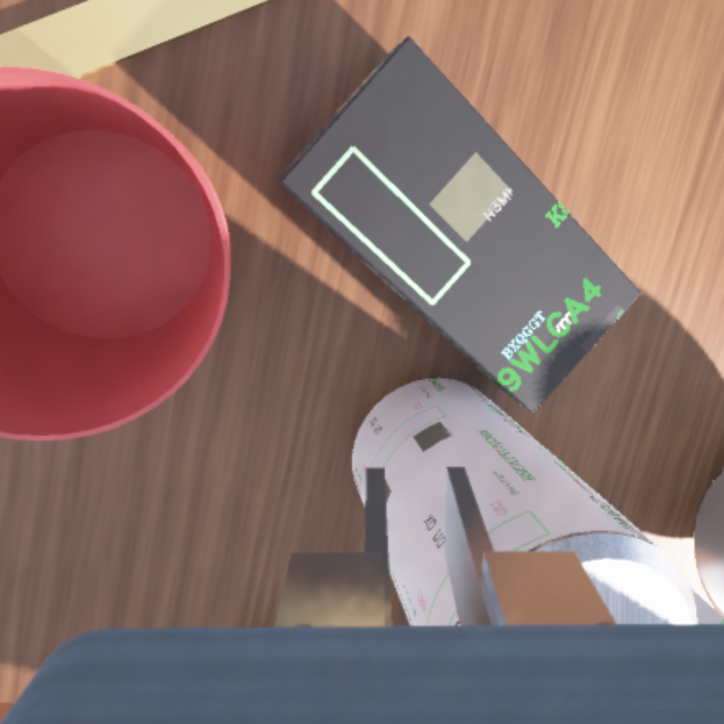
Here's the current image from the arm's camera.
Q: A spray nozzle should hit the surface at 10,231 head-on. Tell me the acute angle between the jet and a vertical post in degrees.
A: about 0°
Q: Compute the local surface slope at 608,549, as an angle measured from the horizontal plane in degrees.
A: about 45°
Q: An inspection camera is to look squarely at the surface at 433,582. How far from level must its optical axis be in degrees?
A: about 0°
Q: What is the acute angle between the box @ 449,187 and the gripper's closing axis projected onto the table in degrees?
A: about 43°
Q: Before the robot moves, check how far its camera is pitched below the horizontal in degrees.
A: about 70°
